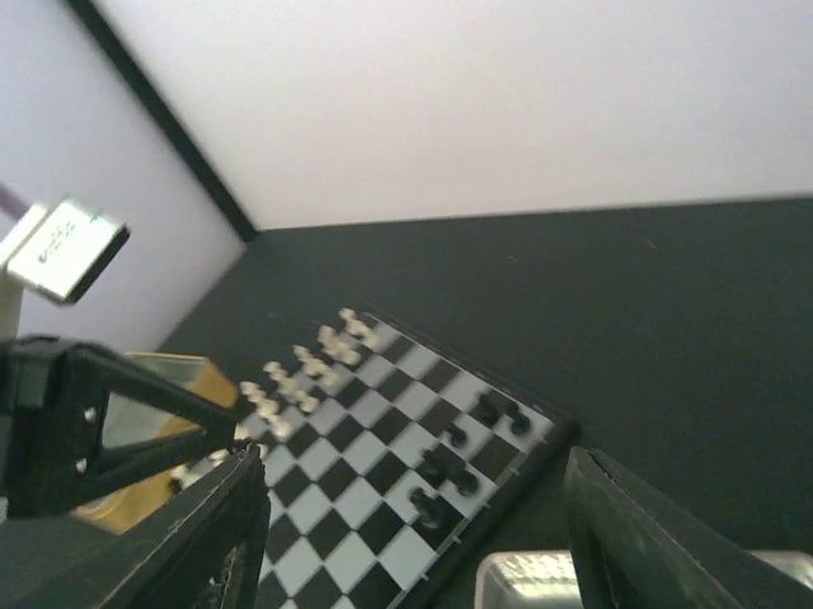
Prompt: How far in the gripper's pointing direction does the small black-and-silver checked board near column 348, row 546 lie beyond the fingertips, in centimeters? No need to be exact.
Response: 18 cm

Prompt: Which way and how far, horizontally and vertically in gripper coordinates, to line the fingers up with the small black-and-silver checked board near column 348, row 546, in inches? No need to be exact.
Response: left 2 in, down 10 in

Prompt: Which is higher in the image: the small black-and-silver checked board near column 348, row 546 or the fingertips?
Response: the fingertips

